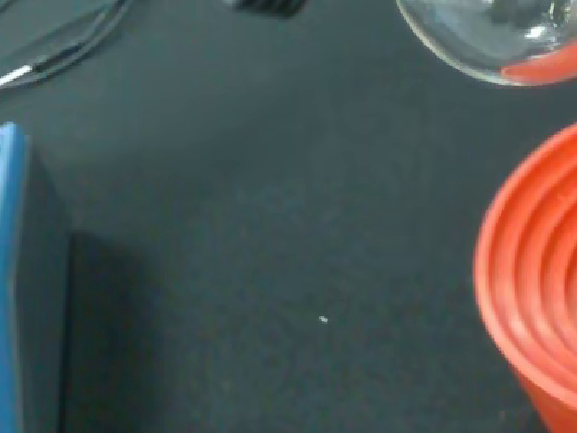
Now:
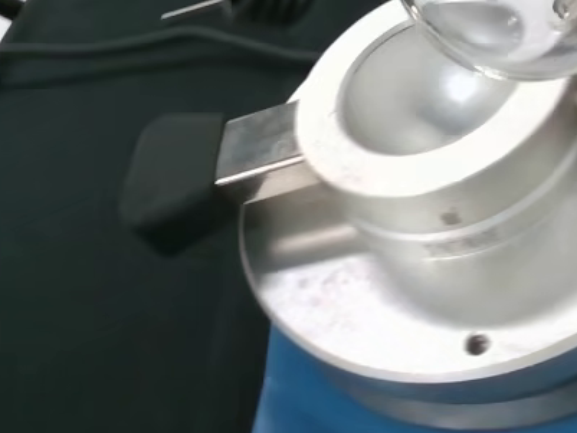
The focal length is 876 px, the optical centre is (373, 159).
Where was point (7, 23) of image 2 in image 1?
out of view
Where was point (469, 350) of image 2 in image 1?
out of view
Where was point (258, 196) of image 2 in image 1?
out of view
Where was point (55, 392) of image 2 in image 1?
out of view
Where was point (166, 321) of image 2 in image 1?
out of view
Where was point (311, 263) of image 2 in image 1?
out of view
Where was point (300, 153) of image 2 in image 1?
out of view
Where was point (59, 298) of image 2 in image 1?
out of view
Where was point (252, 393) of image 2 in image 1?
out of view
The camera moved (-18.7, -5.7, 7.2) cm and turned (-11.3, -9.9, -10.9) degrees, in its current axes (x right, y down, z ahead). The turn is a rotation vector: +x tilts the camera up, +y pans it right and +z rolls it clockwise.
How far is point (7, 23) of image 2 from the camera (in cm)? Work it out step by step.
In image 1: out of view, so can't triangulate
Depth by eye: about 63.6 cm
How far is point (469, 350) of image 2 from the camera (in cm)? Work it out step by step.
In image 1: out of view, so can't triangulate
Depth by eye: about 20.5 cm
